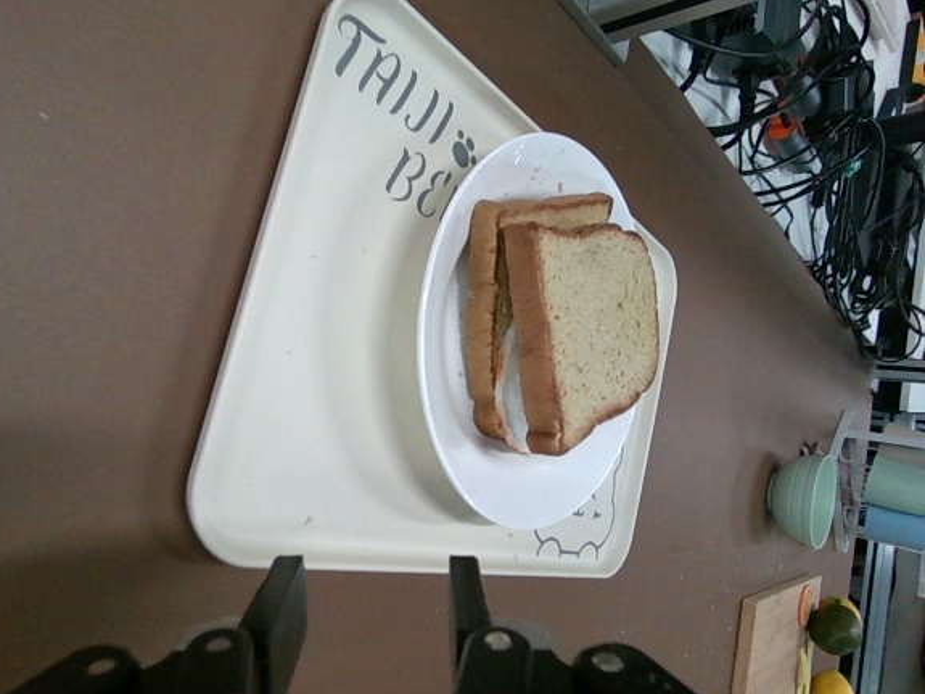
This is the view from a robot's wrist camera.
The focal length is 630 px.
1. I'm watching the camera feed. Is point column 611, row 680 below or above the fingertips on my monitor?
In the image, point column 611, row 680 is below the fingertips.
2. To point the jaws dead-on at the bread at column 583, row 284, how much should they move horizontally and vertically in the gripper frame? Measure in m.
To center the bread at column 583, row 284 on the tool axis, the gripper moves 0.101 meters right and 0.085 meters up.
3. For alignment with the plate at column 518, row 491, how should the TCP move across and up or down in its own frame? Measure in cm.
The sideways and vertical offset from the gripper's axis to the plate at column 518, row 491 is 7.1 centimeters right and 3.6 centimeters down.
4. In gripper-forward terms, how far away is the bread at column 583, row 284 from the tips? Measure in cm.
For the fingertips to be even with the bread at column 583, row 284, the arm must advance 18.2 centimeters.
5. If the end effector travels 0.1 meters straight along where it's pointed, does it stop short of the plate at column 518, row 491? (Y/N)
Y
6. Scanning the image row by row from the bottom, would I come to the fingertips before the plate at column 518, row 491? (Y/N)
Y.
